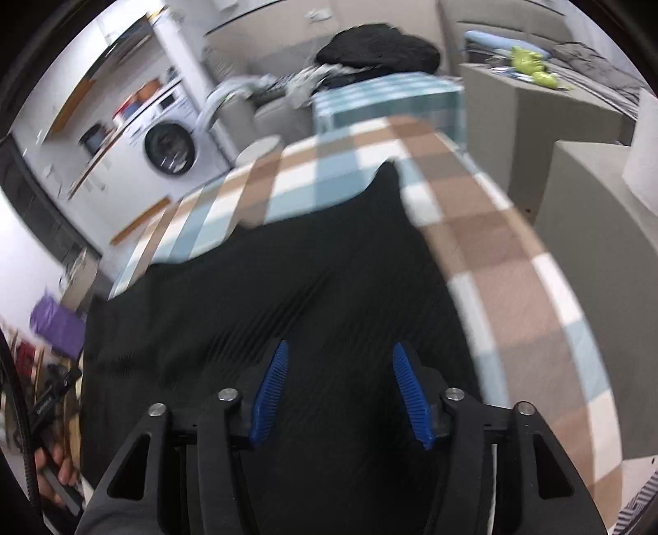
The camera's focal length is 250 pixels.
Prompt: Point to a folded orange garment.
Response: not in this picture

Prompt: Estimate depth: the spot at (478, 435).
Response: 5.3 centimeters

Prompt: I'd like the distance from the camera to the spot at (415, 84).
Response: 87.3 centimeters

